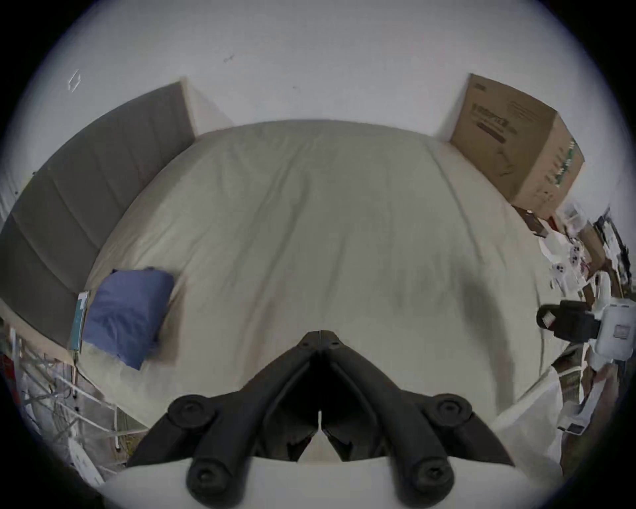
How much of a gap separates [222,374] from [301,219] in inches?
11.69

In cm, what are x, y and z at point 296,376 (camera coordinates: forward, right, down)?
(6.9, -0.9, 5.2)

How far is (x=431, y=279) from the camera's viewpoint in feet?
0.943

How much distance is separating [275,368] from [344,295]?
209 millimetres

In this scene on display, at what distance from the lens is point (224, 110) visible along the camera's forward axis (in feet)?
2.383

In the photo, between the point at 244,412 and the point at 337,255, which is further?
the point at 337,255

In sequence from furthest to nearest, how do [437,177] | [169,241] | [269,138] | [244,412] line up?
[269,138]
[437,177]
[169,241]
[244,412]

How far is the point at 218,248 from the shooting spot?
0.318m

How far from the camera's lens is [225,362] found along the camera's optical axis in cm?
20.8

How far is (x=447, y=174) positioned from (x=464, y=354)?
1.958ft

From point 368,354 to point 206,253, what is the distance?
317 millimetres

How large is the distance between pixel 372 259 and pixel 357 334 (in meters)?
0.128

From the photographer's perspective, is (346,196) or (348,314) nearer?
(348,314)

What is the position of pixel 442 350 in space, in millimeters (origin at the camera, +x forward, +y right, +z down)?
(218, 185, 142)

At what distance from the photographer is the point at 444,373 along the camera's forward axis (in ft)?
0.645

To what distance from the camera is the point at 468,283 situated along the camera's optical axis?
281mm

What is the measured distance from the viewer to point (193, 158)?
573mm

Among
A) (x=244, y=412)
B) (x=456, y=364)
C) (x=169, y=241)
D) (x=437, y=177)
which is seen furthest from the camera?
(x=437, y=177)

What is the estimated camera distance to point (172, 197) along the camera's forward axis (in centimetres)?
42.1

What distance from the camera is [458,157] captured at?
2.229ft

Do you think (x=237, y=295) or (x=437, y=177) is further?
(x=437, y=177)

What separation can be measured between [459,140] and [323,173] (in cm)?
96.7

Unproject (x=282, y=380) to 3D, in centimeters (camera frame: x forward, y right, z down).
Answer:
(6.4, -1.4, 5.0)
